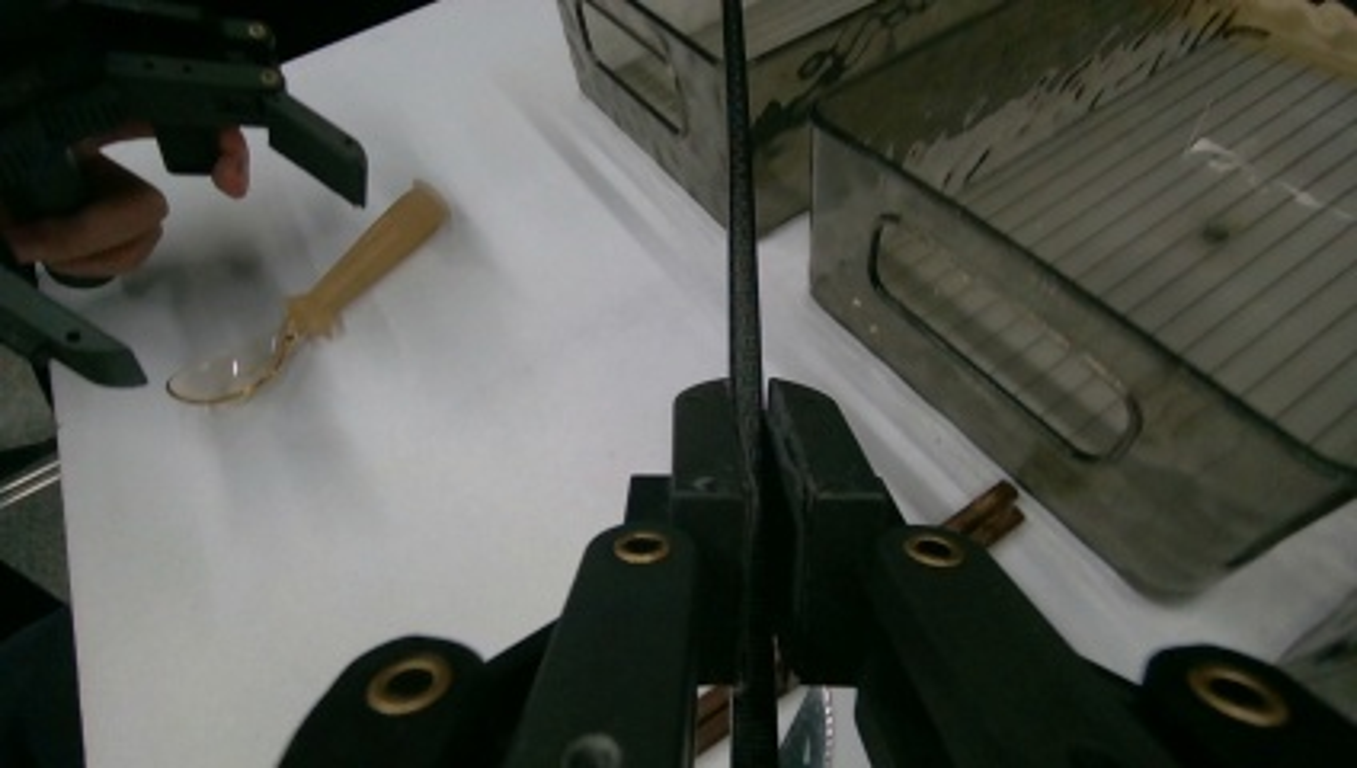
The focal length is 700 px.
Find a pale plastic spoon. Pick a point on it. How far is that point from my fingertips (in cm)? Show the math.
Where the fingertips would meet: at (732, 424), depth ~ 11.2 cm
Pale plastic spoon: at (302, 315), depth ~ 27.4 cm
Ahead = object depth - fingertip depth = 27.4 - 11.2 = 16.2 cm
Right of the fingertips ~ -15.7 cm
Down from the fingertips ~ -3.4 cm
Straight-line distance = sqrt(ahead**2 + right**2 + down**2) = sqrt(16.2**2 + (-15.7)**2 + (-3.4)**2) = 22.8 cm
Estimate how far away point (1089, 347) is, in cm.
15.2
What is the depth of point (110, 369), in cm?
18.7
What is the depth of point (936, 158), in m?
0.254
